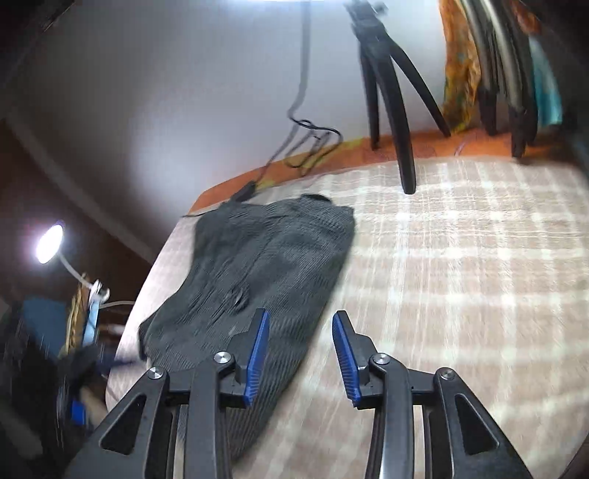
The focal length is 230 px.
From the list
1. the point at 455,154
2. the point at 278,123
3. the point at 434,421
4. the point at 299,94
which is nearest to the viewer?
the point at 434,421

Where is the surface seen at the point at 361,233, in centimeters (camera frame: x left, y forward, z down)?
(-6.7, 21.8, -1.9)

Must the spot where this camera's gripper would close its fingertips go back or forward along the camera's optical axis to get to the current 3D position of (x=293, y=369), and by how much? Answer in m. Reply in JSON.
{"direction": "forward", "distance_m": 0.035}

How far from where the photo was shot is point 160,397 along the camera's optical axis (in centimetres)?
5.2

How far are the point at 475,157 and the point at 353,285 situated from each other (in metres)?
0.219

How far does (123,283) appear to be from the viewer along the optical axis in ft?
4.322

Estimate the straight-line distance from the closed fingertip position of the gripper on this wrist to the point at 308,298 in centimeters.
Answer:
6.1

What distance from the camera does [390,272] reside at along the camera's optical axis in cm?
18.0

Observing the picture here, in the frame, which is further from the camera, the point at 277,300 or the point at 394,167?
the point at 394,167

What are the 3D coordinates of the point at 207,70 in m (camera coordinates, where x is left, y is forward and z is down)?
(0.129, 0.234, -0.269)

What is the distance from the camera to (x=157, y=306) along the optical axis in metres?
0.381

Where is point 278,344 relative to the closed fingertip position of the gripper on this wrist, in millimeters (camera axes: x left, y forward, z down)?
(13, 40, 36)

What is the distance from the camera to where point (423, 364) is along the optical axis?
0.415 feet

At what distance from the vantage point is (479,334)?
0.113m

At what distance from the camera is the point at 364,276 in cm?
19.1

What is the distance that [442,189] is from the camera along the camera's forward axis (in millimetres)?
193

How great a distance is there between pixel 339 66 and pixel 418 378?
30.1 cm

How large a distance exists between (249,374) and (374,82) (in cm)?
26.1

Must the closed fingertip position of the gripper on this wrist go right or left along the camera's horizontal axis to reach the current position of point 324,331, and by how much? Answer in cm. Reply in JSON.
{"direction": "right", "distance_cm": 2.4}

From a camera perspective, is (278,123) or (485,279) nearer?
(485,279)

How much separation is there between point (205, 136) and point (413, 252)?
0.395 m

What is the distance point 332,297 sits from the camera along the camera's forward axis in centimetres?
19.7

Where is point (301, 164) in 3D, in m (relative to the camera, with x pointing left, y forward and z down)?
(-0.013, 0.362, -0.150)

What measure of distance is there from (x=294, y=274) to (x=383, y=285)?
79 mm

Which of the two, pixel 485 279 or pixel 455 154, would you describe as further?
pixel 455 154

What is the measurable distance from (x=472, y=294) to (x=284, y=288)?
6.33 inches

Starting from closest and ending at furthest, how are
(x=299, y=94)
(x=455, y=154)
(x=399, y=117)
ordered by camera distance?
1. (x=399, y=117)
2. (x=455, y=154)
3. (x=299, y=94)
